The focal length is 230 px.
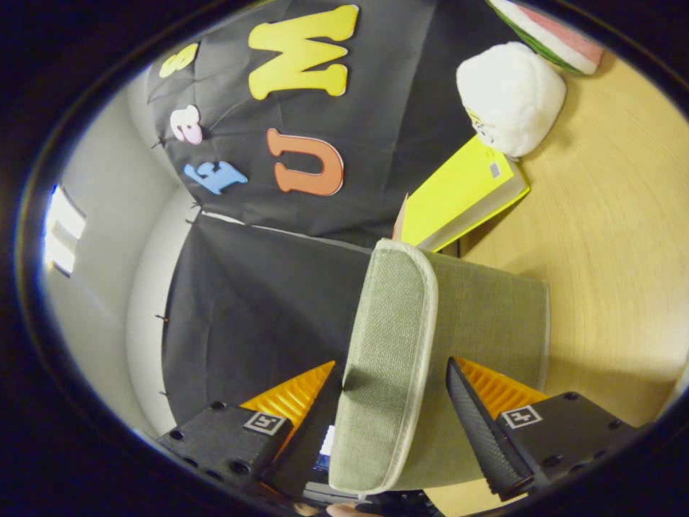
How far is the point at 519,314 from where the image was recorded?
14.3 cm

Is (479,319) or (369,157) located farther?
(369,157)

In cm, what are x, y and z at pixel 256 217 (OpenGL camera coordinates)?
(-46.7, 24.3, -113.1)

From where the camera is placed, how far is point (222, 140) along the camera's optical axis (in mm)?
668

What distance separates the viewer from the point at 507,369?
124 mm

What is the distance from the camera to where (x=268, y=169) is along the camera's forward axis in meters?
0.783

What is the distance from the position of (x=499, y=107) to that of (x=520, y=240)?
200 millimetres

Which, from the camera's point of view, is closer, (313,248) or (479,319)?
(479,319)

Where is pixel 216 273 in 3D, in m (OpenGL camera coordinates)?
(-0.690, -0.085, -1.089)

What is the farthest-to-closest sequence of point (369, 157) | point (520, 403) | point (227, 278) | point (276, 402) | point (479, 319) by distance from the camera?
point (227, 278) → point (369, 157) → point (479, 319) → point (276, 402) → point (520, 403)

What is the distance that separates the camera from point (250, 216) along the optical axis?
1.139 metres

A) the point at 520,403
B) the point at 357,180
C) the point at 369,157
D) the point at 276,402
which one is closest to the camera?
the point at 520,403

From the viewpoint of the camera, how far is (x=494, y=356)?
5.02 inches

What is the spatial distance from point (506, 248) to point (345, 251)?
2.729 feet

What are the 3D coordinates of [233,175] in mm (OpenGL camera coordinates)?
(-501, 403, -858)

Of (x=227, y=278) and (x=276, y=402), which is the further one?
(x=227, y=278)

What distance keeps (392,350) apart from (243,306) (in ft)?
3.513

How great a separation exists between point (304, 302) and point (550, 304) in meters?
0.965

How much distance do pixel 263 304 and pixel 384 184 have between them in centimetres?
79.1

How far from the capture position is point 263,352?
95.6 centimetres

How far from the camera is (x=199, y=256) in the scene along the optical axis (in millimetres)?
1125

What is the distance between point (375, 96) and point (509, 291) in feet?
1.818

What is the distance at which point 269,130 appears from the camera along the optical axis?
60.0cm
